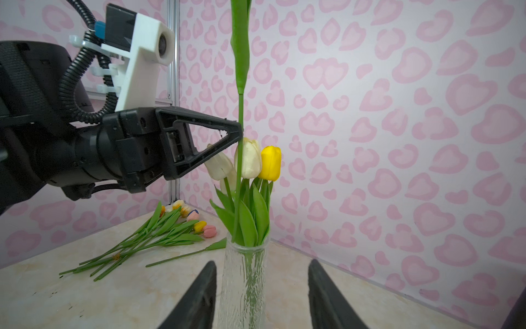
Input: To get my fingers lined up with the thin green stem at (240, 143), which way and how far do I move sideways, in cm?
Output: Roughly 2.1 cm to the left for the thin green stem at (240, 143).
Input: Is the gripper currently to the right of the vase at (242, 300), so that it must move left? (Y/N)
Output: Y
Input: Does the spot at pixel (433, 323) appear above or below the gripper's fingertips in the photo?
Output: In the photo, the spot at pixel (433, 323) is below the gripper's fingertips.
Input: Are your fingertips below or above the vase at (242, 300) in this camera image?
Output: The fingertips appear above the vase at (242, 300) in the camera image.
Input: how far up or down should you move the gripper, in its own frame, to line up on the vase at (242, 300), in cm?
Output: For the arm to point straight at the vase at (242, 300), its up/down shift in the gripper frame is 19.5 cm down.
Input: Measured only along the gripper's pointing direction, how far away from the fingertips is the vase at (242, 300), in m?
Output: Roughly 0.093 m.
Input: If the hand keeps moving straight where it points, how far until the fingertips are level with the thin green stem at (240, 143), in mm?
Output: Looks like 127 mm.
